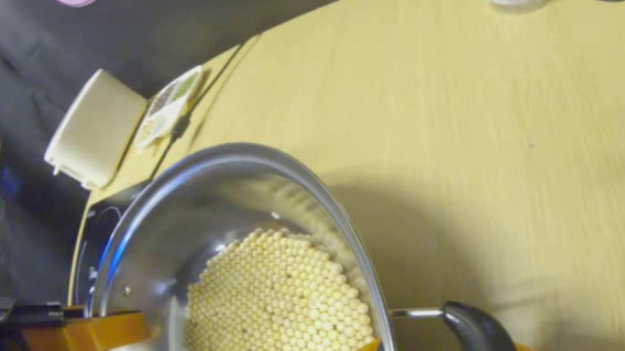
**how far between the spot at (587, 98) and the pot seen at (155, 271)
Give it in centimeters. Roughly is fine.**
Just about 39 cm.

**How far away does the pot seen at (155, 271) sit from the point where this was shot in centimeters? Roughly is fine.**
About 29 cm from the camera.

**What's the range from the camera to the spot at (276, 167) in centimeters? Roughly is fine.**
Somewhere near 21 cm.

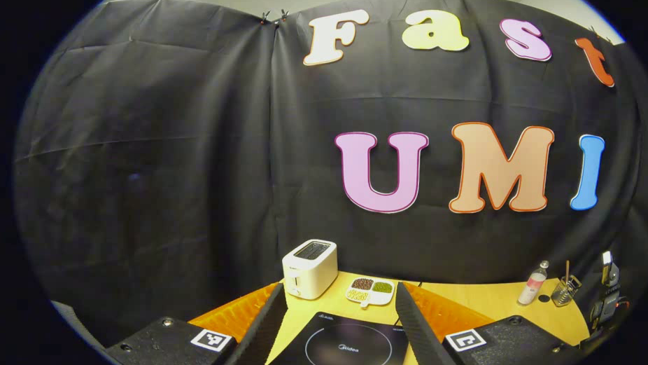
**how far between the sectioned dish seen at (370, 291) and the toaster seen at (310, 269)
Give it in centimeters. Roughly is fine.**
Just about 24 cm.

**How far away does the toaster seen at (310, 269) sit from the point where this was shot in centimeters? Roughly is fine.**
About 62 cm from the camera.

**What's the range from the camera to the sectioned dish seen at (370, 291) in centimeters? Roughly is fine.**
Somewhere near 67 cm.

